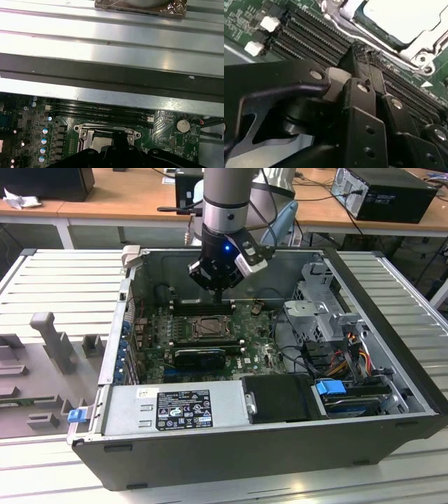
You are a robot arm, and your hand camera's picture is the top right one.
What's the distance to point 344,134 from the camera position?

The image puts point 344,134 at a depth of 8.8 cm.

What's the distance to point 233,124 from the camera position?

The image puts point 233,124 at a depth of 7.4 cm.

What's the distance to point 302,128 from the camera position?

The image puts point 302,128 at a depth of 10.9 cm.

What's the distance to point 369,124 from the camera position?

The image puts point 369,124 at a depth of 9.5 cm.

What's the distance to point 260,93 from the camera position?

The image puts point 260,93 at a depth of 8.9 cm.

